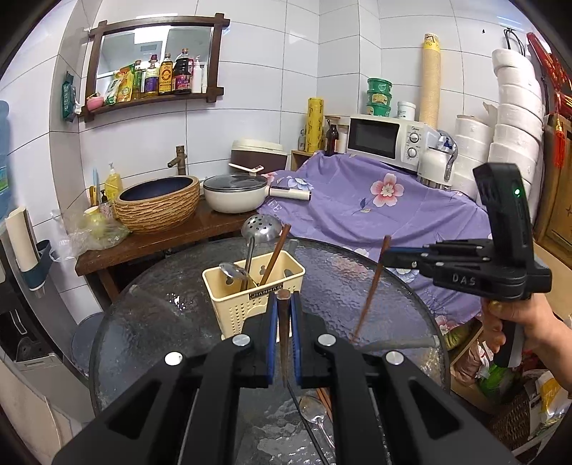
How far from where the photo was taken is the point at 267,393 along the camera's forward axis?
0.291m

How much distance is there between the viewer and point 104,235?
612mm

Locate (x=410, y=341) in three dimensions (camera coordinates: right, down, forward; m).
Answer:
(0.265, 0.211, 0.375)

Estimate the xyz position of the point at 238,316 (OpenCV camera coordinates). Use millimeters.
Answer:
(-67, 107, 300)

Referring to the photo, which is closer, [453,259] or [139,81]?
[453,259]

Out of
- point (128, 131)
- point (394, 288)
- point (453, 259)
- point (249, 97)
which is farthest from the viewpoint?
point (249, 97)

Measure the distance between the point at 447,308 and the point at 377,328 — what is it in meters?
0.541

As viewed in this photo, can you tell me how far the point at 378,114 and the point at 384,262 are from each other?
1137 millimetres

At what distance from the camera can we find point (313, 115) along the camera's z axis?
117.6cm

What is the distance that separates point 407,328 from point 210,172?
118.0cm

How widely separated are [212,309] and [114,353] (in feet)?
0.824

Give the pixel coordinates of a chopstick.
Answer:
(283, 343)

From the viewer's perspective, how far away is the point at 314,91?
1.287 metres

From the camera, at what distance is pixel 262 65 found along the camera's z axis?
3.303 ft

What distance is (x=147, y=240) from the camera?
2.258 ft

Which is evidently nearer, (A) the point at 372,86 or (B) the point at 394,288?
(B) the point at 394,288

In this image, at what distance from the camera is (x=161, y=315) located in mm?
414

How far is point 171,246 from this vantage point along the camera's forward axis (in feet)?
2.368
